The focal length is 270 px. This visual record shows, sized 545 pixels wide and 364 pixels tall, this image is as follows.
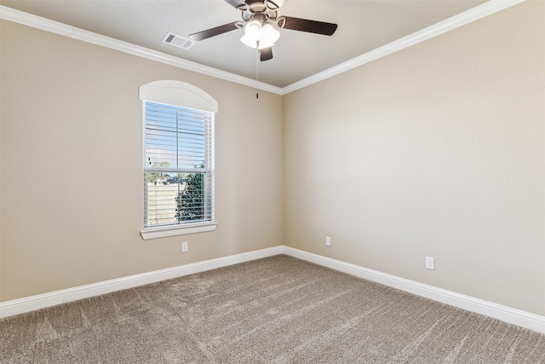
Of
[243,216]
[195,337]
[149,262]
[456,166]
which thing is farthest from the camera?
[243,216]

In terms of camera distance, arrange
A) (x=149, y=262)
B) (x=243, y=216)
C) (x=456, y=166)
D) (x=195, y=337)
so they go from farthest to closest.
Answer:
(x=243, y=216) > (x=149, y=262) > (x=456, y=166) > (x=195, y=337)

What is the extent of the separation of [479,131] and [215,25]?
2.66m

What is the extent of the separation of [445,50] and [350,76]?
1108 millimetres

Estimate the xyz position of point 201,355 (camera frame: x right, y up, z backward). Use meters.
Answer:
(-0.50, -1.21, -1.91)

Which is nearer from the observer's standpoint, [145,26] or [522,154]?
[522,154]

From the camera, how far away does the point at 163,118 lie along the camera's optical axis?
335 centimetres

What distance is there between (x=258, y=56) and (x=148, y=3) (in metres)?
1.33

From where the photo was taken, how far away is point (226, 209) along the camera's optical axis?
391 centimetres

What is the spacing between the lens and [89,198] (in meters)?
2.85

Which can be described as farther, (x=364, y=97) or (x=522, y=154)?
(x=364, y=97)

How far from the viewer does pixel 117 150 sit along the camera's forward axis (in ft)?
9.94

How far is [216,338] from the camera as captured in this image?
2115 millimetres

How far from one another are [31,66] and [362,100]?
3.48 m

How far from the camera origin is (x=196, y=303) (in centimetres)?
270

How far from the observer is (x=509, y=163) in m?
2.30

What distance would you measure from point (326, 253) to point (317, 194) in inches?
33.2

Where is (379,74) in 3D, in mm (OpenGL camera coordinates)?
(1264, 1269, -3223)

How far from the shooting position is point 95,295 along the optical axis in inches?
112

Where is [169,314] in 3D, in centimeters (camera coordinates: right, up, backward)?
(-94, -121, -249)

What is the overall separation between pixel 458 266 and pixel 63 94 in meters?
4.20

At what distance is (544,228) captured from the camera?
215 centimetres

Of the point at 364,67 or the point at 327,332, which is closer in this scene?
the point at 327,332
